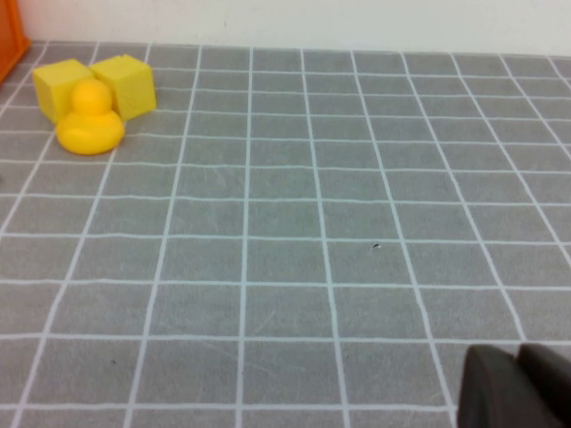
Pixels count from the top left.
true distance the point at (11, 301) to the point at (98, 393) (cm):
8.0
est. distance the point at (75, 15) to the point at (78, 155) (cm):
19.5
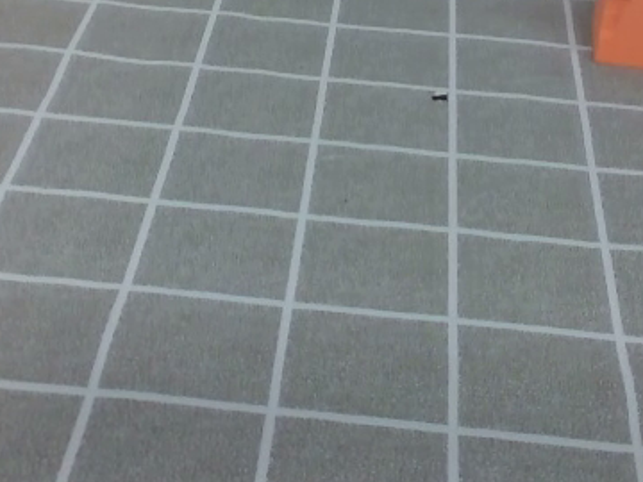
true distance the point at (483, 234) to the point at (143, 384) (cm):
12.0
est. distance the point at (118, 199) to the point at (59, 420) (cm):
8.9
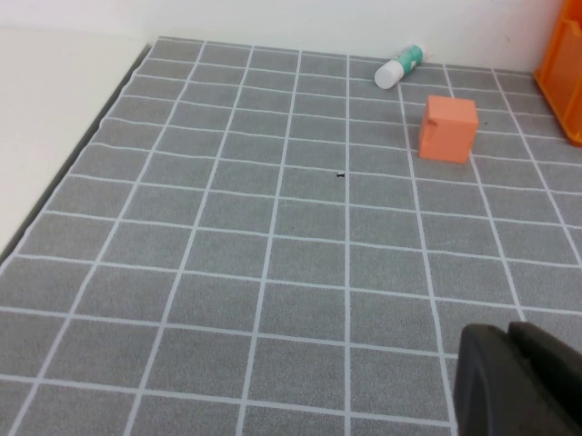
true distance the point at (215, 123) to the point at (505, 309) (cm):
26.2
est. distance the point at (59, 207) to the point at (455, 306) (cm):
25.4
